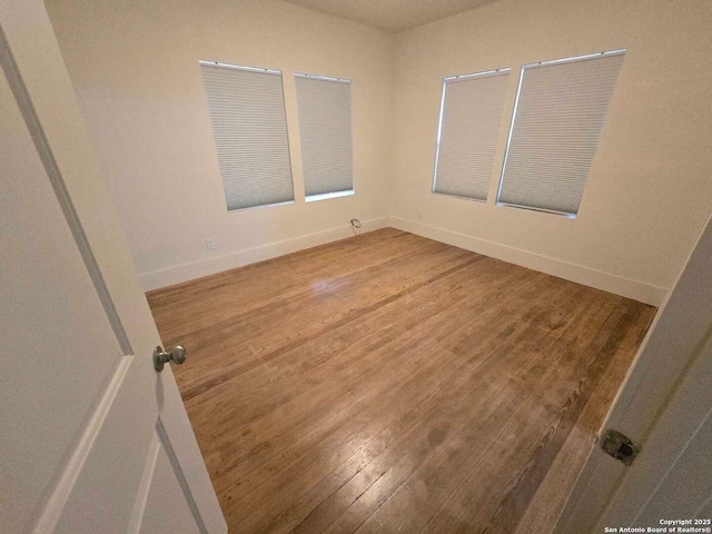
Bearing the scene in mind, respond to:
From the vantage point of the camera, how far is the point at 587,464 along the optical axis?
2.00 feet

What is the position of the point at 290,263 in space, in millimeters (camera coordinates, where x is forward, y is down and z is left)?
(3553, -49, 816)

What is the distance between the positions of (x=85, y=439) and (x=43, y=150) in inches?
17.0

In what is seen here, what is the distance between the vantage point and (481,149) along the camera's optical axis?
341 cm

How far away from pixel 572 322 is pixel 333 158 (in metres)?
3.23

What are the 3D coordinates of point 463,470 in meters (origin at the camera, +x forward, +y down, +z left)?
(1.35, 0.97, -0.51)

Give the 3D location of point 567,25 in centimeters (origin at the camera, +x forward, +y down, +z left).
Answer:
(251, -214, -188)

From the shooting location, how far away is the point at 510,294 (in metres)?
2.79

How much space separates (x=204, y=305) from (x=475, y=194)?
3.37 metres

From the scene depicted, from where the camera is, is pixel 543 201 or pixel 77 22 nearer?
pixel 77 22

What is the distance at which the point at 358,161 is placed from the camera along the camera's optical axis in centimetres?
412

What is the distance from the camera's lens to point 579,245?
2.88 m

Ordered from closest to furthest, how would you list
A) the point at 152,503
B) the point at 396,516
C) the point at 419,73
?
the point at 152,503 → the point at 396,516 → the point at 419,73

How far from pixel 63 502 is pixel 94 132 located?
9.94ft

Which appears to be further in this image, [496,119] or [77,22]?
[496,119]

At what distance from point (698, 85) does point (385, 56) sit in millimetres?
3167

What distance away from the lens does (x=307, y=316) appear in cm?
250

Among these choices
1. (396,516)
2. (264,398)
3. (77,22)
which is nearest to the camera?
(396,516)

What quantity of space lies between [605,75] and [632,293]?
77.2 inches

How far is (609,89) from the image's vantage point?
8.04 ft

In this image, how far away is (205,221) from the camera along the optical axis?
3080mm

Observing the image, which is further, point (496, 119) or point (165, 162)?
point (496, 119)

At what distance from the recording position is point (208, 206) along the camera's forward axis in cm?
305
